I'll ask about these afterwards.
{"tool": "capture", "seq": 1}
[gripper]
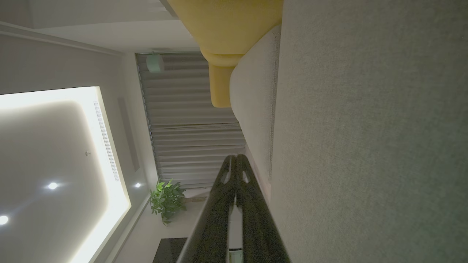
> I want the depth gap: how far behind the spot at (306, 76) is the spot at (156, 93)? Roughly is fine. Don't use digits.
three hundred thirty-seven centimetres
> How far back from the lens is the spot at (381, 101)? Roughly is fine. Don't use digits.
twelve centimetres
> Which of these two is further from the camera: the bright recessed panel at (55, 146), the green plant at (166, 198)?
the green plant
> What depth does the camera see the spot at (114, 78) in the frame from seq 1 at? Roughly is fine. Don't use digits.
three hundred thirteen centimetres
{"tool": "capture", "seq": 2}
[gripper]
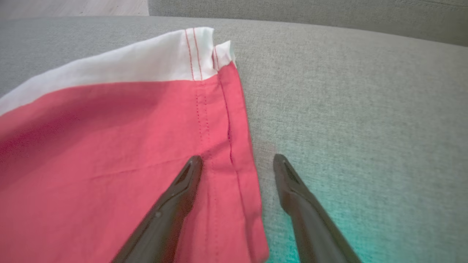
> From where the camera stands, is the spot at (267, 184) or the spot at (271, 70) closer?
the spot at (267, 184)
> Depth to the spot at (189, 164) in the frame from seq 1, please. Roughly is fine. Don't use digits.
four hundred fourteen centimetres
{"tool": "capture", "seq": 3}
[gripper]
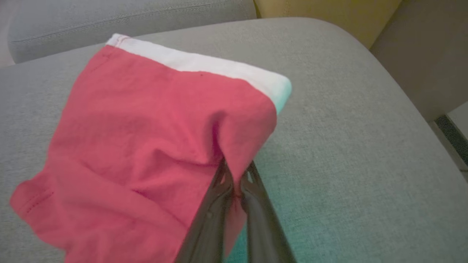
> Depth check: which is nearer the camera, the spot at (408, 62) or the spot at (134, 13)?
the spot at (134, 13)
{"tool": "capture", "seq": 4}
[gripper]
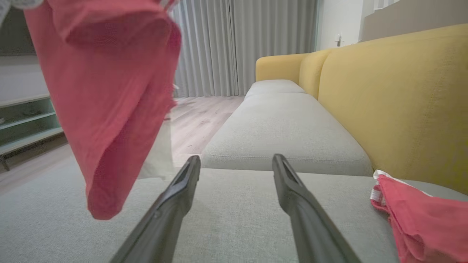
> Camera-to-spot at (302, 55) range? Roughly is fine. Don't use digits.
two hundred forty-eight centimetres
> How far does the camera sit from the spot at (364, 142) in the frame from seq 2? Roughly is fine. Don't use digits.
ten centimetres
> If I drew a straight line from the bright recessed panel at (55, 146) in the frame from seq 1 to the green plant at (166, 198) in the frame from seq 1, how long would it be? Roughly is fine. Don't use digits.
one hundred eighty-six centimetres
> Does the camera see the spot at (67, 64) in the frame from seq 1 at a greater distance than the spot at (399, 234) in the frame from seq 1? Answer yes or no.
yes
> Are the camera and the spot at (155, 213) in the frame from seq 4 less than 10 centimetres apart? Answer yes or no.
yes
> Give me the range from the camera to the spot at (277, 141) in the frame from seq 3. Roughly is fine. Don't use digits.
seventeen centimetres
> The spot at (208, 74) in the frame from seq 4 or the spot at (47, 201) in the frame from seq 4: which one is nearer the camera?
the spot at (47, 201) in the frame from seq 4
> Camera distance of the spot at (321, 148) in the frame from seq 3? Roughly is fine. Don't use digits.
sixteen centimetres
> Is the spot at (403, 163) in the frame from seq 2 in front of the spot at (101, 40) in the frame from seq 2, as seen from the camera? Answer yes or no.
yes
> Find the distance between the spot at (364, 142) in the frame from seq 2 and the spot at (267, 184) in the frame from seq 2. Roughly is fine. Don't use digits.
six centimetres
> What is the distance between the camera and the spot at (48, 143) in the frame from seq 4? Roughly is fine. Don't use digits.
one hundred eighty-two centimetres
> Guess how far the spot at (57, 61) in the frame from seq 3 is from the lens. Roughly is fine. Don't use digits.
twenty-four centimetres
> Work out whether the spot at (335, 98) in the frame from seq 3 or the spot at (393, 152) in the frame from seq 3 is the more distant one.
the spot at (335, 98) in the frame from seq 3
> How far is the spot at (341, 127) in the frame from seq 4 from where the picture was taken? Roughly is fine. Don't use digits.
seventy-one centimetres
